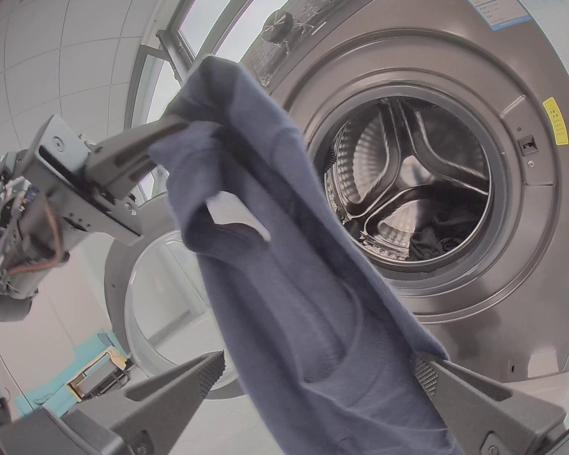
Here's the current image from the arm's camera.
Judging from the image, how far is the point at [362, 141] from the point at [182, 190]? (in centimeters)

55.4

Given the point at [464, 175] and the point at [436, 93], return the one closer to the camera.

point at [436, 93]

Let me check the distance from the point at [436, 93] to the point at [223, 182]. (in centimeters)

25.8

Is it the point at [182, 190] or the point at [459, 213] that's farther from the camera?

point at [459, 213]

More than 20 centimeters between the camera and the point at [223, 182]?

No.

Let me know the depth of the point at [362, 141]. (in centimeters)

52.8

Where along the depth axis is the point at [234, 233], counting from the camera? (in centimeters)

10.2

